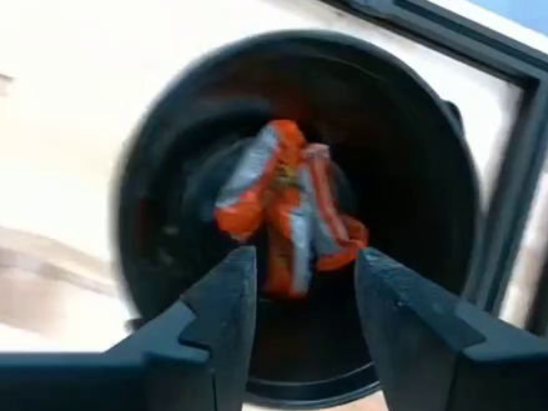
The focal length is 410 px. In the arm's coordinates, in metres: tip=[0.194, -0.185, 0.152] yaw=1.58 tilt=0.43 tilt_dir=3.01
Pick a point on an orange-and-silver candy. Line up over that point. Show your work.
Orange-and-silver candy: at (286, 220)
Where the gripper would land: (279, 247)
Error right in the picture ≈ 0.003 m
Error up in the picture ≈ 0.016 m
Picture right, in the arm's axes = (cos(yaw), sin(yaw)) = (cos(1.58), sin(1.58)) = (-0.009, 1.000)
Picture up, in the arm's axes = (-sin(yaw), cos(yaw)) = (-1.000, -0.009)
Move = error right × picture right + error up × picture up = 0.003 × (-0.009, 1.000) + 0.016 × (-1.000, -0.009) = (-0.016, 0.003) m
New position = tip + move = (0.194, -0.185) + (-0.016, 0.003) = (0.178, -0.182) m
Distance to move = √((-0.016)² + 0.003²) = 0.016 m
Lined up already (within 0.02 m)? 0.016 < 0.02, so yes
